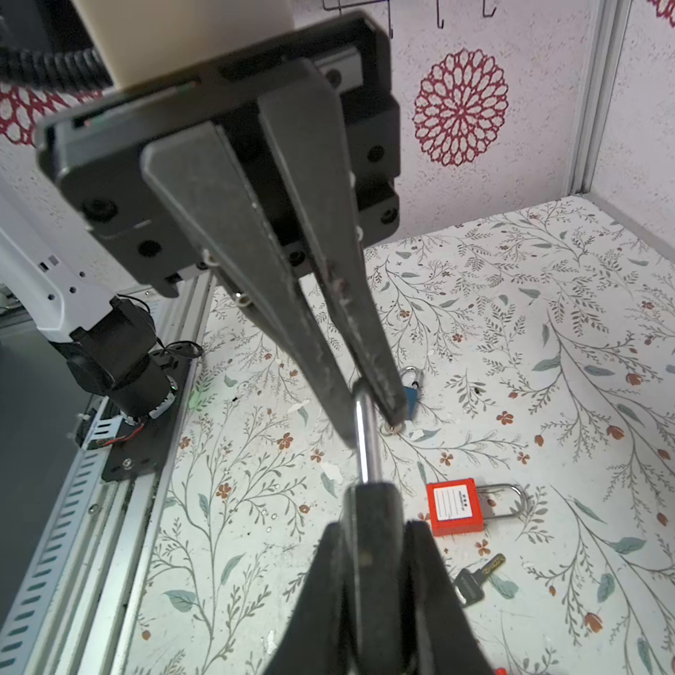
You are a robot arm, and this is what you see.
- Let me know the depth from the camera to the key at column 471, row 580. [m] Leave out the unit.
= 0.313
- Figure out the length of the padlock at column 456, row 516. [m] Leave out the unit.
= 0.092
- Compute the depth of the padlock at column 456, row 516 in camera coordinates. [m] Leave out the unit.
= 0.331
